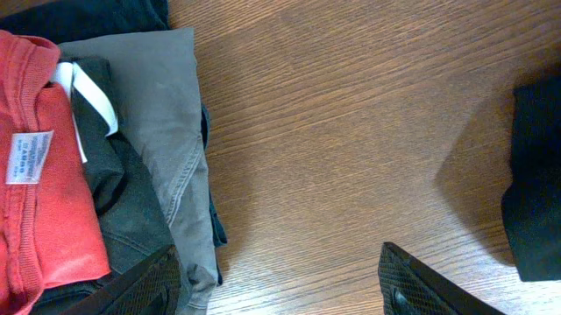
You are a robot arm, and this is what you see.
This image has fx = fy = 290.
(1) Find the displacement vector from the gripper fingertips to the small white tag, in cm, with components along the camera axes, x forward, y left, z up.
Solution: [8.8, 16.2, 4.3]
